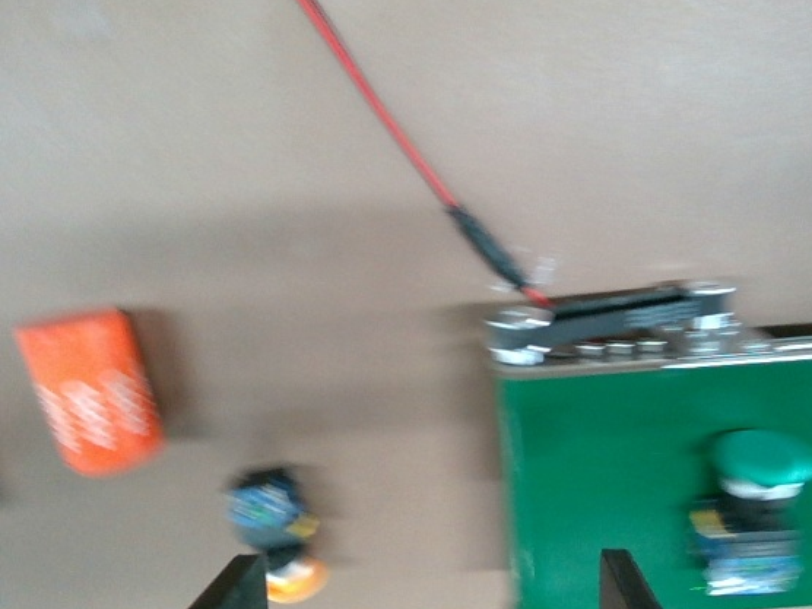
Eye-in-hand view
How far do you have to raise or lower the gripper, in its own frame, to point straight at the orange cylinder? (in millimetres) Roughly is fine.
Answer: up 48 mm
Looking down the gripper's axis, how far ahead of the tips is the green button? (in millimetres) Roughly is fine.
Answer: 106 mm
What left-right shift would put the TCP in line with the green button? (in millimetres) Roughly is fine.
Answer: right 150 mm
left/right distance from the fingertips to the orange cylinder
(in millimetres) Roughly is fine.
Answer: left 188 mm
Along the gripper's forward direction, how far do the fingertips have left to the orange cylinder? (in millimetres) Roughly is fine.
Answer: 126 mm
